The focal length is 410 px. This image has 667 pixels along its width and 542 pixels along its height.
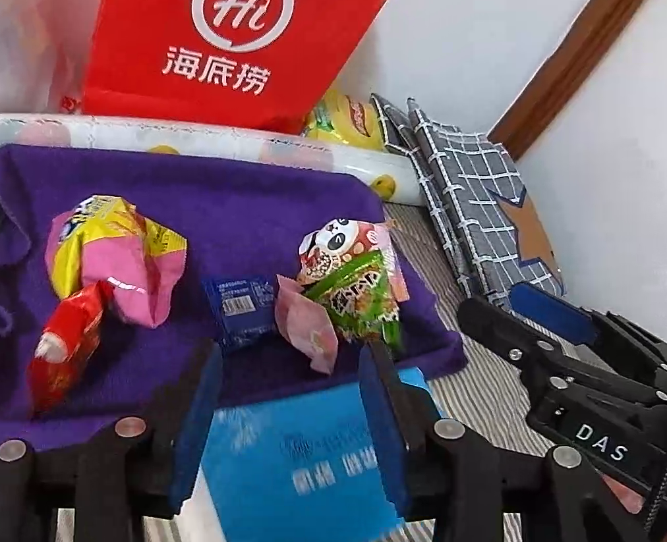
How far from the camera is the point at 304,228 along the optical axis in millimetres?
364

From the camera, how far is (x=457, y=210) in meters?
0.433

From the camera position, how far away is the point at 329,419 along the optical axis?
0.643 ft

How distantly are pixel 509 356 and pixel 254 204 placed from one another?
0.256 metres

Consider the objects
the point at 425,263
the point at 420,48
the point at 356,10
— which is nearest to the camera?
the point at 356,10

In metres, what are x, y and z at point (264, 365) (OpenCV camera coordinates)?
(-0.045, 0.063, 0.261)

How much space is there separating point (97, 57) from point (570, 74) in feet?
2.355

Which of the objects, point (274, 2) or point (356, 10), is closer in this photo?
point (274, 2)

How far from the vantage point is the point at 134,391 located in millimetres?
206

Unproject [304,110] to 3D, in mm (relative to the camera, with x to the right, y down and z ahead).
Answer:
(-27, -160, 382)

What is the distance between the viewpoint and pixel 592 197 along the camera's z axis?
590mm

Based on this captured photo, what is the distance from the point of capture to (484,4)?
0.459 metres

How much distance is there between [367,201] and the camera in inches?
15.86

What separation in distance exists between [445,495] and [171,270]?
0.206m

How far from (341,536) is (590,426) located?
118 mm

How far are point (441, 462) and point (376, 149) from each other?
468 mm

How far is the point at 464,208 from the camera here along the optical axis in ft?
1.417

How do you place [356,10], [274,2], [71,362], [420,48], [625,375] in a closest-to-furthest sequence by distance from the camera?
[71,362]
[625,375]
[274,2]
[356,10]
[420,48]

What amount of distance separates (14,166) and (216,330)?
0.627 ft

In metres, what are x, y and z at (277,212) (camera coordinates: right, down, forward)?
(-0.049, -0.052, 0.358)

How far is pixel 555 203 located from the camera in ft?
2.142

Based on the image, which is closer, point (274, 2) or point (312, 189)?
point (274, 2)

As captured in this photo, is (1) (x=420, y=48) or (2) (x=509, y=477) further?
(1) (x=420, y=48)
